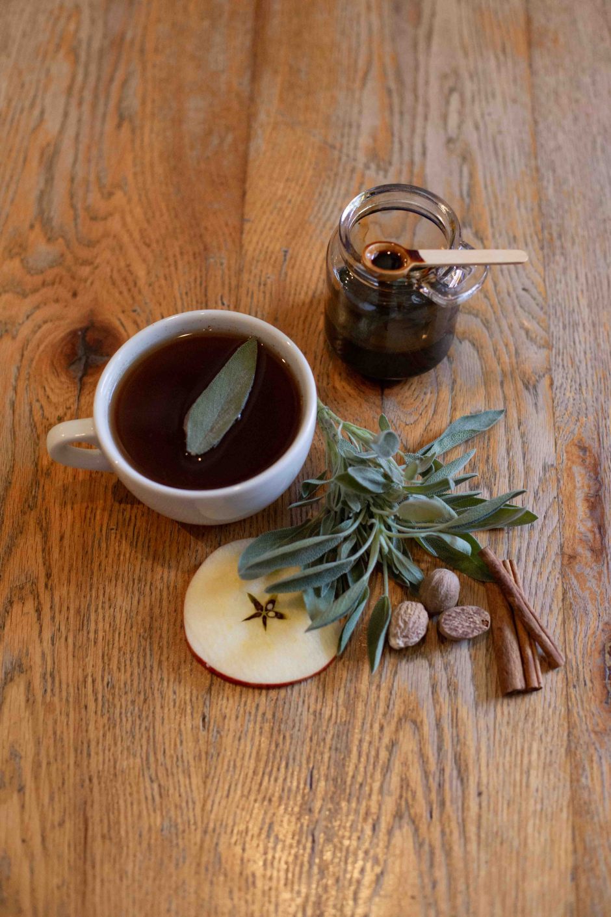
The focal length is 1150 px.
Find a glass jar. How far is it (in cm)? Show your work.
Location: (395, 304)
Opposite edges: (386, 379), (404, 185)
Apparent size = sqrt((404 - 386)^2 + (379 - 185)^2) = 195 px
Physical size ≈ 9.8 cm
Depth = focal length * physical size / apparent size = 1150 * 9.8 / 195 = 57.8 cm
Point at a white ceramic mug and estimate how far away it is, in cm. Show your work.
Location: (177, 496)
Opposite edges: (47, 449), (314, 408)
Apparent size = sqrt((314 - 47)^2 + (449 - 408)^2) = 270 px
Physical size ≈ 12.5 cm
Depth = focal length * physical size / apparent size = 1150 * 12.5 / 270 = 53.2 cm
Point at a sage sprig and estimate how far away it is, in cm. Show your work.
Location: (378, 523)
Opposite edges: (271, 588), (502, 415)
Apparent size = sqrt((502 - 271)^2 + (588 - 415)^2) = 289 px
Physical size ≈ 13.7 cm
Depth = focal length * physical size / apparent size = 1150 * 13.7 / 289 = 54.5 cm
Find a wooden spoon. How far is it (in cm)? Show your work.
Location: (409, 259)
Opposite edges: (362, 259), (527, 255)
Apparent size = sqrt((527 - 362)^2 + (259 - 255)^2) = 165 px
Physical size ≈ 7.9 cm
Depth = focal length * physical size / apparent size = 1150 * 7.9 / 165 = 55.1 cm
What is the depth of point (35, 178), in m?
0.661
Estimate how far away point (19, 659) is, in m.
0.543
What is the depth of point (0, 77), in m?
0.692
